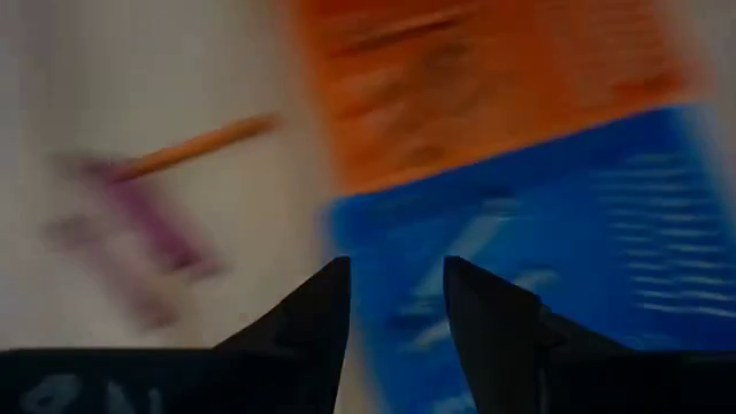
distance camera the point at 643,306
In cm, please. Reply in plain English.
From the lens, the point at 643,306 is about 18.4 cm away.
quick q: the point at 565,236 under 11 cm from the cam? Yes or no?
No.
How far back from the lens is the point at 667,213? In cm, please. Reply in plain English.
The point at 667,213 has a depth from the camera of 19.5 cm.
Distance, the point at 267,212 to the point at 643,306? In cm, please. Reply in plain English.
distance from the point at 267,212 to the point at 643,306 is roughly 19.7 cm
is the camera less than 50 cm away from the point at 518,163
Yes or no?
Yes.
Tell me if the point at 267,212 is nearer to the camera than 30 cm. Yes or no?
Yes.
